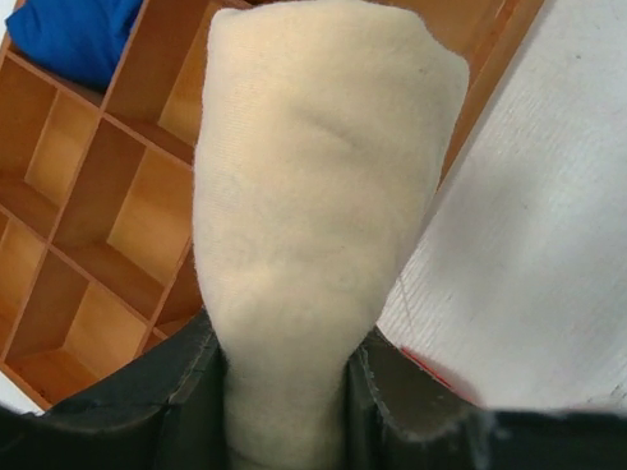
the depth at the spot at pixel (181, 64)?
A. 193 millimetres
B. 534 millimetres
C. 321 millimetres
C
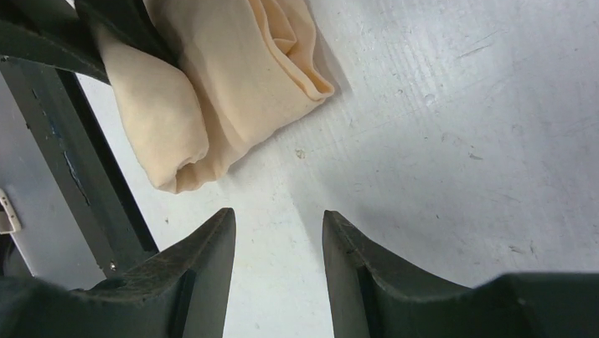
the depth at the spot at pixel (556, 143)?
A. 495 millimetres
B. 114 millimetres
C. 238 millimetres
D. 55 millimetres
B
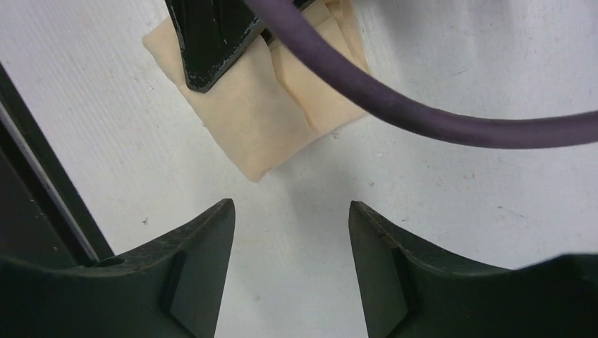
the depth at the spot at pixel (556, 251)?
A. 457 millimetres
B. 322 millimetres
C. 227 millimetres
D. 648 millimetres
C
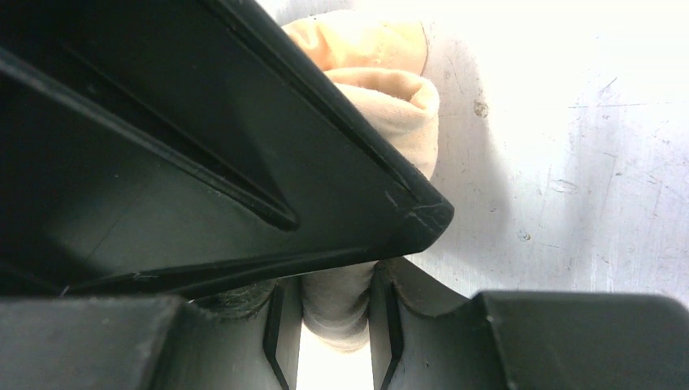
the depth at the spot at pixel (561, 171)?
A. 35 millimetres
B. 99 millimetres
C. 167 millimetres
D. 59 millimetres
B
